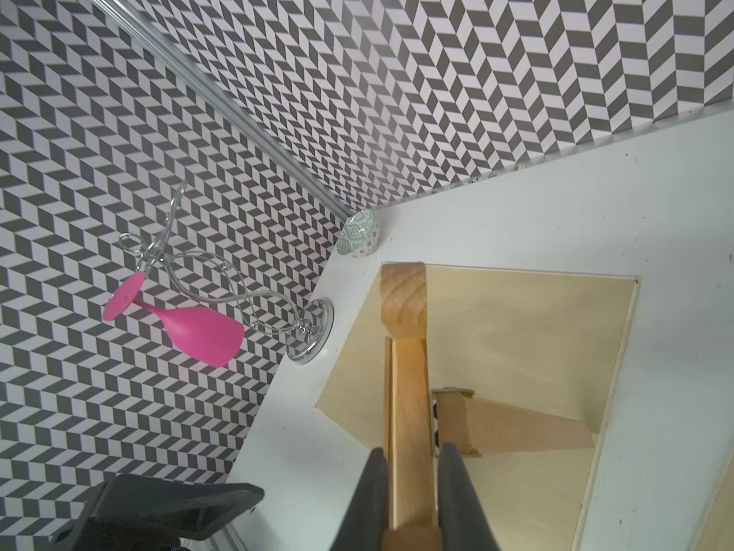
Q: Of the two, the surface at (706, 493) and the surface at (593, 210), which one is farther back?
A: The more distant is the surface at (593, 210).
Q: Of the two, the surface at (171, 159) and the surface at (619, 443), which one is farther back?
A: The more distant is the surface at (171, 159).
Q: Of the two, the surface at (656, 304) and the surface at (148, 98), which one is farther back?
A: The more distant is the surface at (148, 98).
